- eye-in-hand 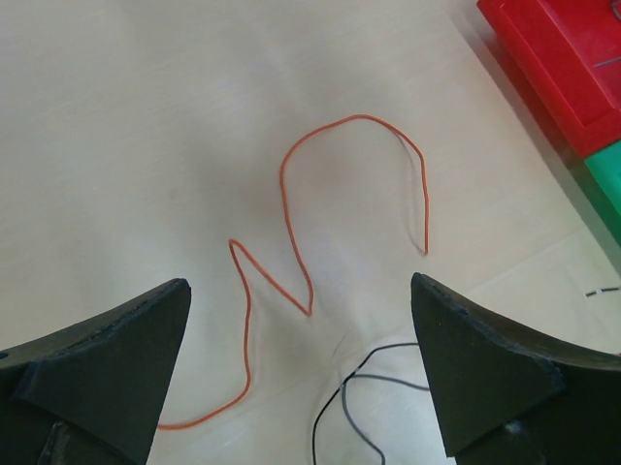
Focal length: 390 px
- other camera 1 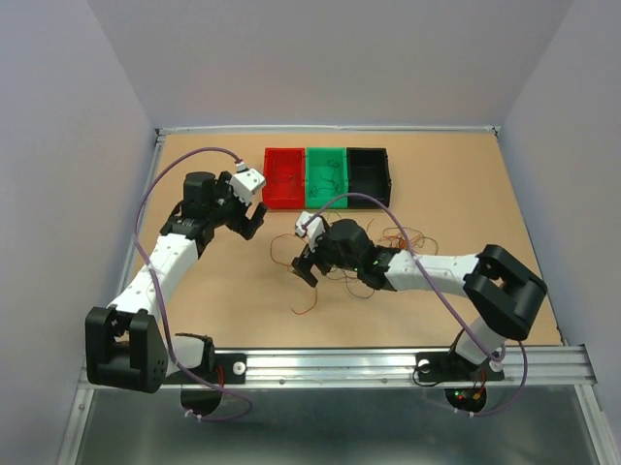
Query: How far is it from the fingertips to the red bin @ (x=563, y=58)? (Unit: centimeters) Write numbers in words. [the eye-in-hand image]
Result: twenty-one centimetres
